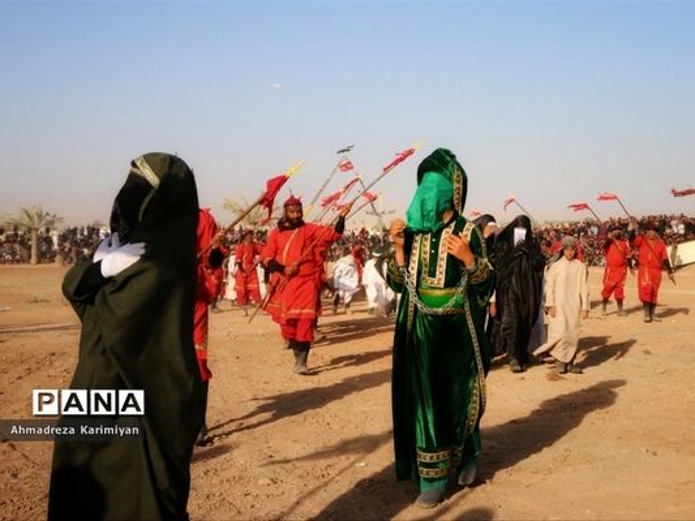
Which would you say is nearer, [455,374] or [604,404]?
[455,374]

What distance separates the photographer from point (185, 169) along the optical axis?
10.3 ft

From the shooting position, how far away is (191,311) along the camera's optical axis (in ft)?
10.2

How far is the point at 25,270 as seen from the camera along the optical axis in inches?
1412

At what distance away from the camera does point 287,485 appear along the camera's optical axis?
17.7ft

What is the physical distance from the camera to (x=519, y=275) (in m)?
9.91

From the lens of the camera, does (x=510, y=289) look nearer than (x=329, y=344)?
Yes

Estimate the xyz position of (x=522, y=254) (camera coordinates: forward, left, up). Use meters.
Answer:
(10.06, -2.32, 0.08)

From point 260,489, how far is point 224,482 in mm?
322

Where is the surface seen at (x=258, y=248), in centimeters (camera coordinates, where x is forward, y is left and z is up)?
(1859, 217, 30)

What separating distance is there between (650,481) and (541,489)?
2.53ft

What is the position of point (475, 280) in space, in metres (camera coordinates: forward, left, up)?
(4.96, -0.84, -0.13)

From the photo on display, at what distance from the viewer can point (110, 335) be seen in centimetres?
291

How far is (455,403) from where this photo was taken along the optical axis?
16.4ft

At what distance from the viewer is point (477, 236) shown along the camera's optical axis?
5014 mm

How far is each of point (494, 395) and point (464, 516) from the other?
3698mm

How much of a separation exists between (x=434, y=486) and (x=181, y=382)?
7.95 feet

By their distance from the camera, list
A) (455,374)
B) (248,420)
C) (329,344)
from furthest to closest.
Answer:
(329,344) → (248,420) → (455,374)

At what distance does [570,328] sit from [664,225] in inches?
1061

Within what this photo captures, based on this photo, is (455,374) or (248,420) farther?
(248,420)

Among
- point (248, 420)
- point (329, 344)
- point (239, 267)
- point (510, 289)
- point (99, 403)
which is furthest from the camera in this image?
point (239, 267)

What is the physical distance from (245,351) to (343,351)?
152 cm

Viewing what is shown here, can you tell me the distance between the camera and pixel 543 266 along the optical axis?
998 cm
